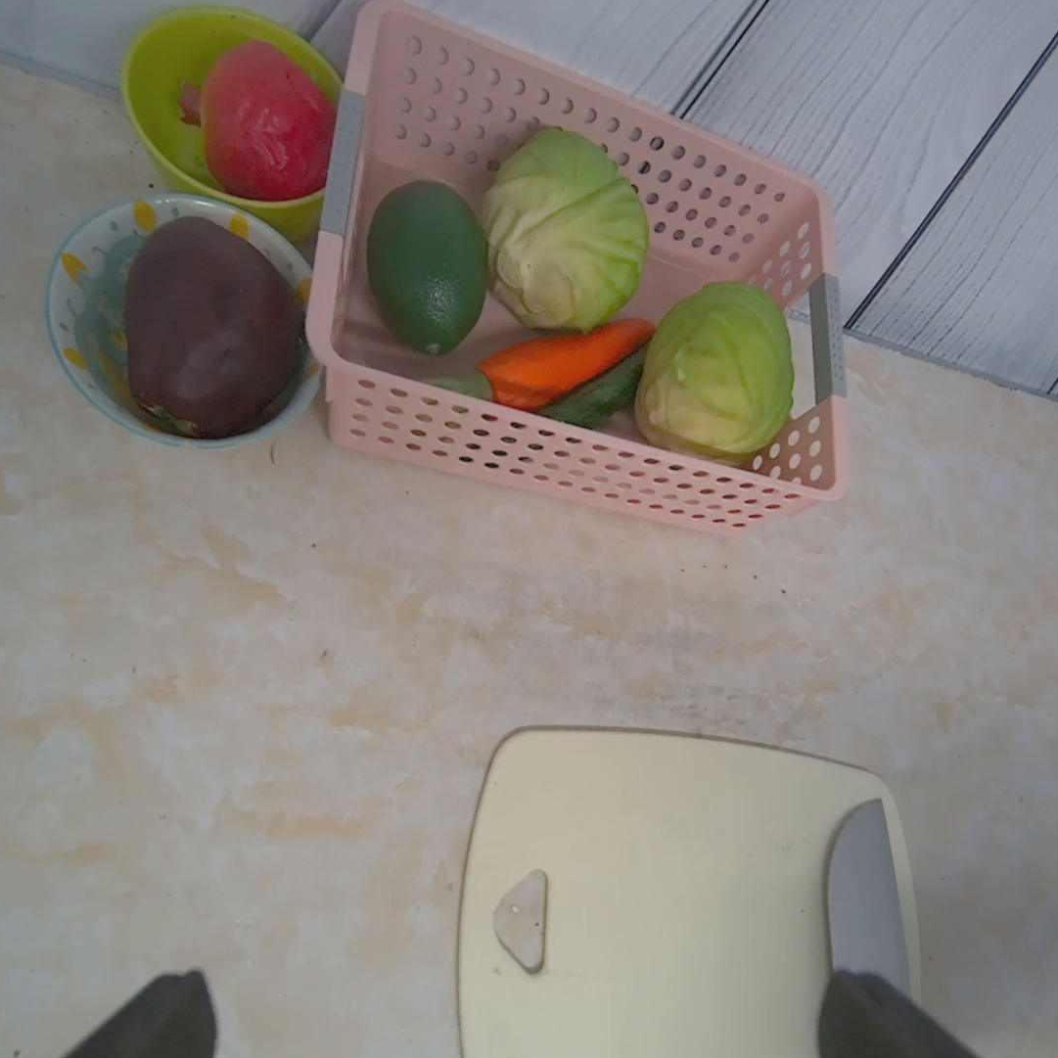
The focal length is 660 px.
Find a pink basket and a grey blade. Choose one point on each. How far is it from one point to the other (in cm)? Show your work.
Pink basket: pixel (445, 102), depth ≈ 37.7 cm
Grey blade: pixel (862, 881), depth ≈ 40.7 cm
Offset across the image ≈ 50.1 cm
Depth offset = 40.7 - 37.7 = 3.0 cm
Total distance = sqrt(offset across the image^2 + depth offset^2) = sqrt(50.1^2 + 3.0^2) = 50.2 cm
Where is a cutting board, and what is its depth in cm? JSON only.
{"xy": [654, 1039], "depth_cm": 34.3}
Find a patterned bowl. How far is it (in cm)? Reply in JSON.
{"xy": [93, 260], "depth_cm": 30.0}
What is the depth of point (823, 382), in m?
0.385
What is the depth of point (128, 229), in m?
0.305
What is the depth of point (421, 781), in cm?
33.7
